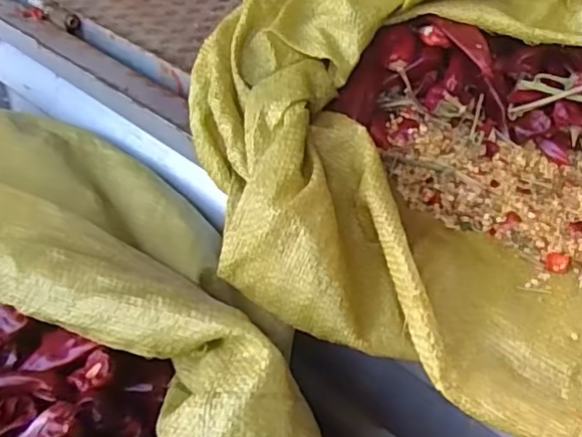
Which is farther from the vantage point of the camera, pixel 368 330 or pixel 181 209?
pixel 181 209

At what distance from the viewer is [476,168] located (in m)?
0.433

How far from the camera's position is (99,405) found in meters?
0.407

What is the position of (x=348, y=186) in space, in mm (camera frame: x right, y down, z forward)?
(38, -21, 407)

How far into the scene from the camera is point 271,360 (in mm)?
342

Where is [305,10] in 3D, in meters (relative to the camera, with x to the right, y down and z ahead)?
(0.011, -0.152, 0.453)

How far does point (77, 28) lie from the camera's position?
2.369 ft

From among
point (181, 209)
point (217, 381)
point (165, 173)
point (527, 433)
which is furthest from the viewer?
point (165, 173)

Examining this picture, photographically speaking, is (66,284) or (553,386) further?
(66,284)

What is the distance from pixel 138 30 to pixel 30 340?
36.0 centimetres

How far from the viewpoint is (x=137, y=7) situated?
0.717 meters

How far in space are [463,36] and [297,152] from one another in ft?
0.527

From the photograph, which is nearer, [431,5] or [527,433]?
[527,433]

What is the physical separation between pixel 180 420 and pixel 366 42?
0.900 feet

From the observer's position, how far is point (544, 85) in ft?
1.451

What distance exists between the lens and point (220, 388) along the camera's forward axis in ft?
1.141

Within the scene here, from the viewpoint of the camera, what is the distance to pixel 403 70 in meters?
0.459

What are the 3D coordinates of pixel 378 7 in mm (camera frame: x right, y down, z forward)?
(62, -149, 434)

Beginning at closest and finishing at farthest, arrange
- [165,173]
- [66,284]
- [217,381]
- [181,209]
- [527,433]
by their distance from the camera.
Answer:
[527,433], [217,381], [66,284], [181,209], [165,173]

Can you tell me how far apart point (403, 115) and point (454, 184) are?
7.4 centimetres

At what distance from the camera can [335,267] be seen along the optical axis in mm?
363

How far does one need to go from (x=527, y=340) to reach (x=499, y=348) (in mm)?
16

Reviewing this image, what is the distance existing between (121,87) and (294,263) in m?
0.309
